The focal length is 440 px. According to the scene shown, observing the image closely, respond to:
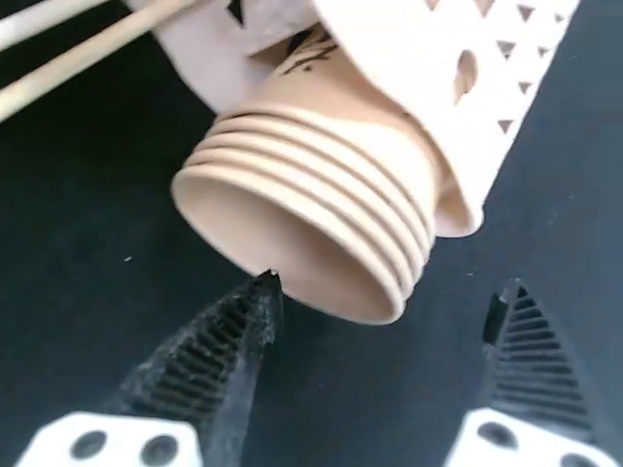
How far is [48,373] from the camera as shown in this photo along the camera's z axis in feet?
0.435

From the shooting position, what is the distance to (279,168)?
0.100 meters

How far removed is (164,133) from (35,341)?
0.075 meters

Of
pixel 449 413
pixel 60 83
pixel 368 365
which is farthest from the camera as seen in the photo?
pixel 449 413

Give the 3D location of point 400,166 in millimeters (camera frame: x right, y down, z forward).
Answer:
(23, -15, 106)

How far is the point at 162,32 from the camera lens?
14.4cm

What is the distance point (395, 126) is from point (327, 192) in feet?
0.087

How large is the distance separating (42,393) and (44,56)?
9.8 cm

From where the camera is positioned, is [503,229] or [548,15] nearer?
[548,15]

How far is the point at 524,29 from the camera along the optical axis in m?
0.140

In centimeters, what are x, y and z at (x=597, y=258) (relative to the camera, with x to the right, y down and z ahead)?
(21.7, 2.3, 33.1)

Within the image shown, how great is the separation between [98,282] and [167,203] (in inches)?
1.29

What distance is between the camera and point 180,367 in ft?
0.309

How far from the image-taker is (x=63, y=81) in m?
0.130

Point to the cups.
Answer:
[311,234]

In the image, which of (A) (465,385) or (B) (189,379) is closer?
(B) (189,379)

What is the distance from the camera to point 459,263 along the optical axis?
0.803 ft

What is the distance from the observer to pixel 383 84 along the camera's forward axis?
0.100m
